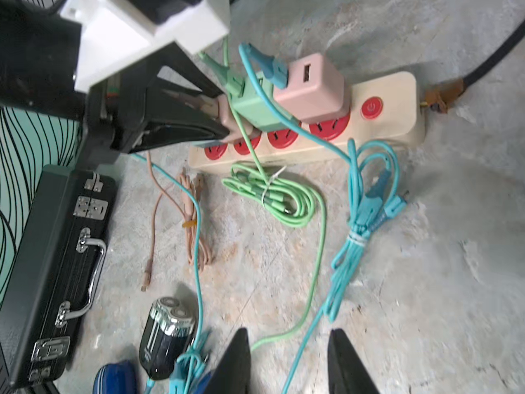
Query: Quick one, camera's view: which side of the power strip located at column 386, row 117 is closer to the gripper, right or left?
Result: left
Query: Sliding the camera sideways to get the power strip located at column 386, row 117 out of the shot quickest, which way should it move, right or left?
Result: left
